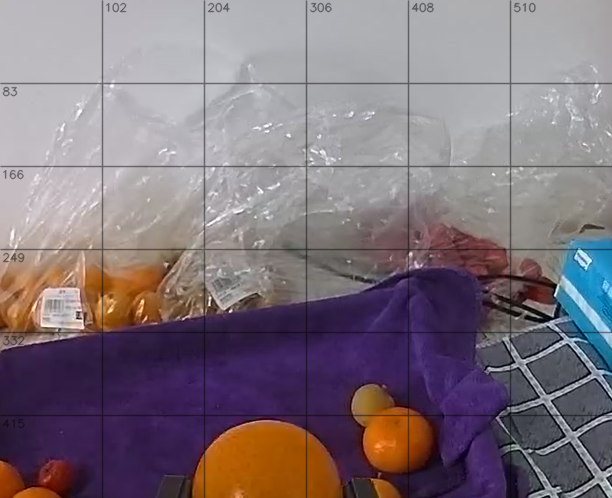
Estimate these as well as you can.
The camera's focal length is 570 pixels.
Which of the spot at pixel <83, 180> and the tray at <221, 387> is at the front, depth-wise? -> Closer: the tray at <221, 387>
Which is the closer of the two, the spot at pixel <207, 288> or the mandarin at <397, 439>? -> The nearer one is the mandarin at <397, 439>.
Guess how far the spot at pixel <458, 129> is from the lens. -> 56.1 cm from the camera.
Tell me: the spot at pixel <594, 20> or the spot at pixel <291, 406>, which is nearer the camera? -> I'd say the spot at pixel <291, 406>.
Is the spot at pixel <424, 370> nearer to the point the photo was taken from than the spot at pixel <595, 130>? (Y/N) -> Y.
